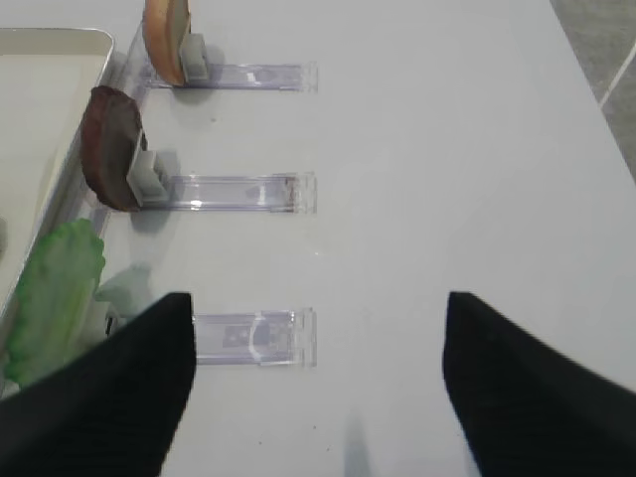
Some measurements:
- So is the spot at pixel x=558, y=438 further from the camera than 10 cm, would you say?
- no
- So how far is the spot at pixel x=387, y=37 from the spot at pixel x=173, y=416 (centimeters)?
- 50.1 cm
- depth from camera for the spot at pixel x=362, y=161
(in centimeters)
- 42.6 cm
- Check whether the distance from the camera to the spot at pixel x=173, y=416 exceeds 5.3 cm.
- yes
